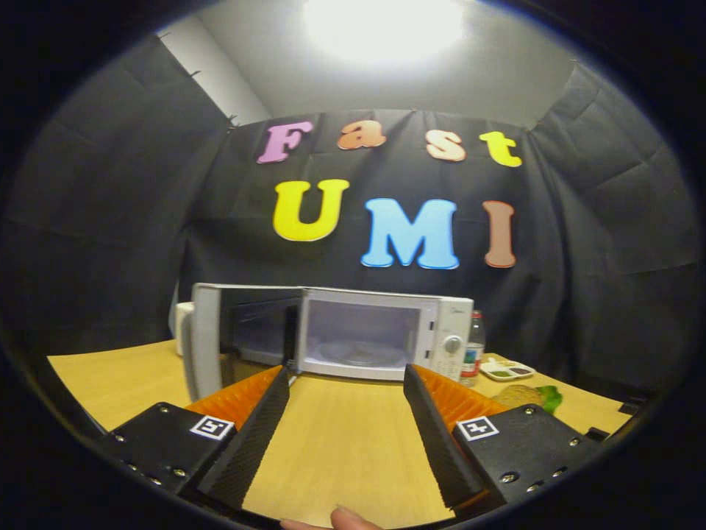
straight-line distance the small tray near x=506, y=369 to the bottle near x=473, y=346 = 195 mm.
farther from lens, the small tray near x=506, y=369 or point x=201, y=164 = Point x=201, y=164.
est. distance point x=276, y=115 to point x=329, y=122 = 1741 mm.
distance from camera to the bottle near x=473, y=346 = 468 mm.
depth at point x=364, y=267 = 844 mm.
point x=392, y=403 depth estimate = 392 mm.
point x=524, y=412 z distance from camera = 60 mm.
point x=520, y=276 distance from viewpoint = 767 mm.
